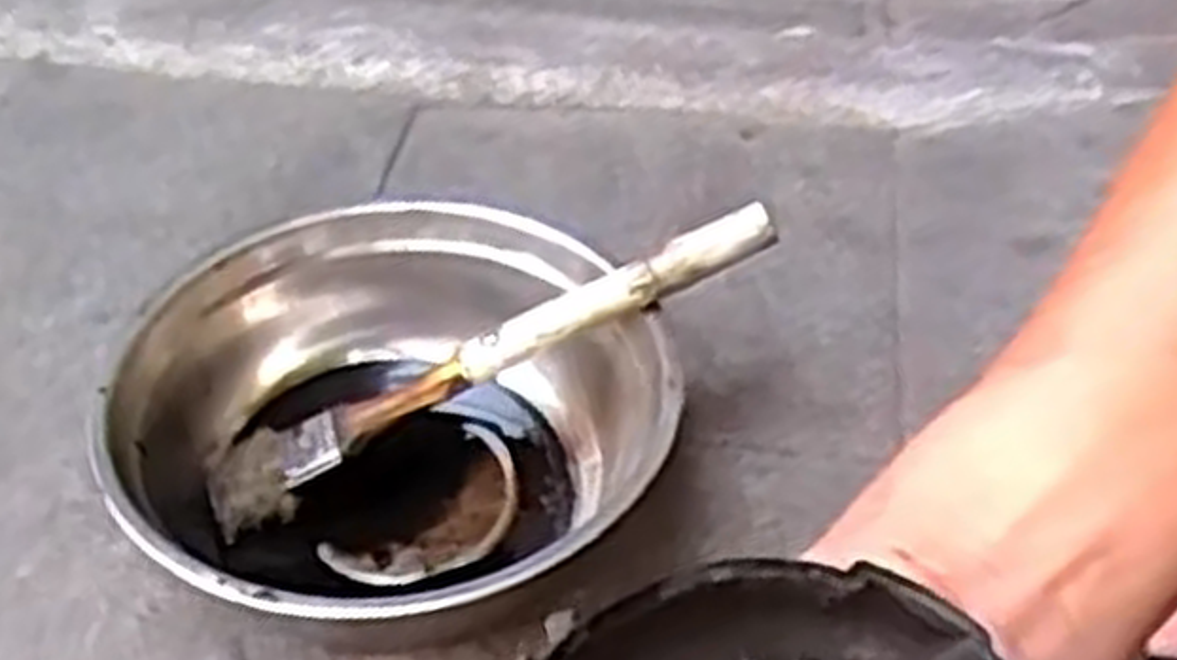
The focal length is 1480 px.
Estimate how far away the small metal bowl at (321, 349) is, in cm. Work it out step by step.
Edge pixels: (91, 418), (684, 418)
Physical size across the line of sight ~ 26.5 cm
Apparent size = 684 - 91 = 593 px
Distance = focal length * physical size / apparent size = 1480 * 26.5 / 593 = 66.1 cm
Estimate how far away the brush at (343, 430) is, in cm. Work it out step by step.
Edge pixels: (212, 503), (774, 224)
Physical size across the line of sight ~ 28.8 cm
Apparent size = sqrt((774 - 212)**2 + (503 - 224)**2) = 627 px
Distance = focal length * physical size / apparent size = 1480 * 28.8 / 627 = 68.0 cm
